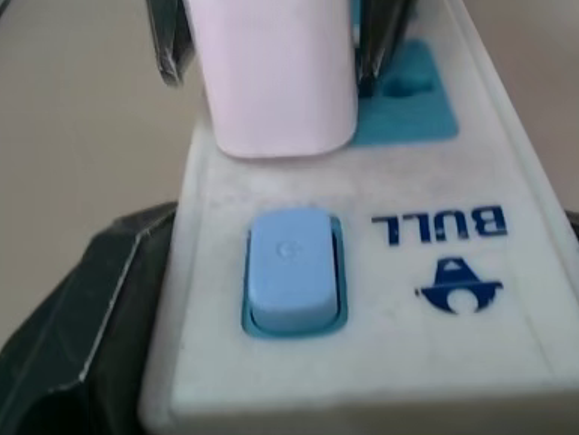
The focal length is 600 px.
Find out if point (223, 20) is farther than 46 millimetres from the camera
yes
How far from the camera would you say point (274, 286) is?
about 73 millimetres
what depth is point (224, 243) at
about 83 millimetres
Tell which is farther away: point (576, 372) or point (436, 185).
point (436, 185)
